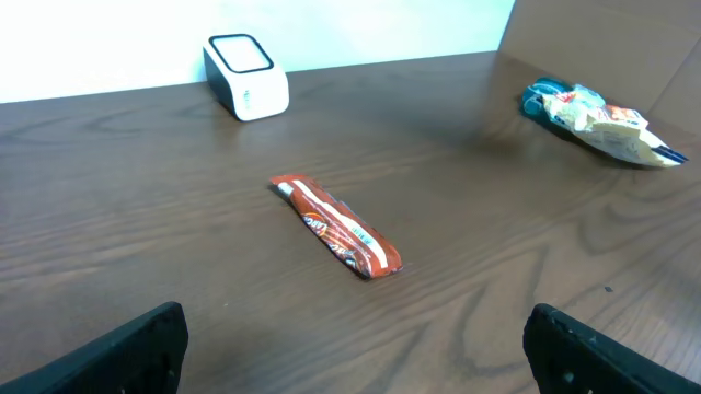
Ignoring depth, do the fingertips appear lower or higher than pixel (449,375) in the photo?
The fingertips are higher in the photo.
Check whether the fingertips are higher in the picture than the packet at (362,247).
No.
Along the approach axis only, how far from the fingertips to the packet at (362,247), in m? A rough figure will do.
0.20 meters or so.
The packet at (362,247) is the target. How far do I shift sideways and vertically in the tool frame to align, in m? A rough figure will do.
It's 0.01 meters to the right and 0.11 meters down.
